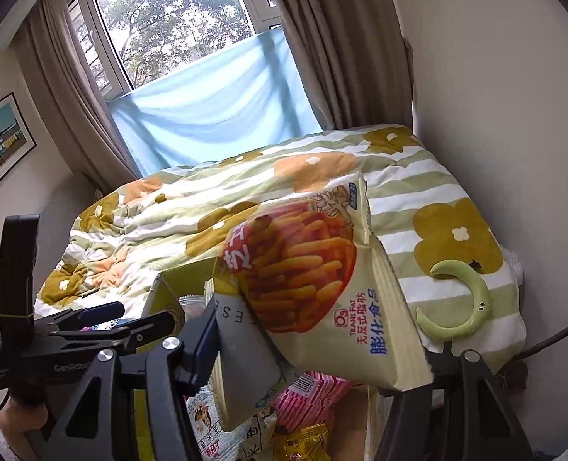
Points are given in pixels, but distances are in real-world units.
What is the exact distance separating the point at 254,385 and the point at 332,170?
0.77 metres

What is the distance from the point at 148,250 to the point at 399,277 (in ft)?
2.91

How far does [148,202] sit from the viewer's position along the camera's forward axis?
103.2 cm

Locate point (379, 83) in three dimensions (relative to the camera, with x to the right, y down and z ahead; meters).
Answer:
(0.475, -0.744, 0.955)

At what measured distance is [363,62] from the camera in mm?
902

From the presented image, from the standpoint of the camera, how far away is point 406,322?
0.07 metres

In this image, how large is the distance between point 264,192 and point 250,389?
76.1 centimetres

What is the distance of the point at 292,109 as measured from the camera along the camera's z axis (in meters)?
1.23

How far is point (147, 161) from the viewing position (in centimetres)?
140.7

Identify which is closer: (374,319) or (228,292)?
(374,319)

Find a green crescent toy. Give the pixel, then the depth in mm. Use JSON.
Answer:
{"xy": [479, 293], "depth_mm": 357}

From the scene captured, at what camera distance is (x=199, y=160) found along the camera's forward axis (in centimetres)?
141.6

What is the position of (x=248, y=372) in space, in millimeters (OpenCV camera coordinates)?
(-16, 62, 90)

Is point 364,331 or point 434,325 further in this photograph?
point 434,325

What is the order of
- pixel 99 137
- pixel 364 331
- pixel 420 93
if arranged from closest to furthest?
pixel 364 331, pixel 420 93, pixel 99 137

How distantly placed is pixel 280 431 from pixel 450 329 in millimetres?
374

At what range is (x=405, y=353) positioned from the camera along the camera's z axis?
0.06m

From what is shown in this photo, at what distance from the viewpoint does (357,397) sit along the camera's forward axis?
201mm
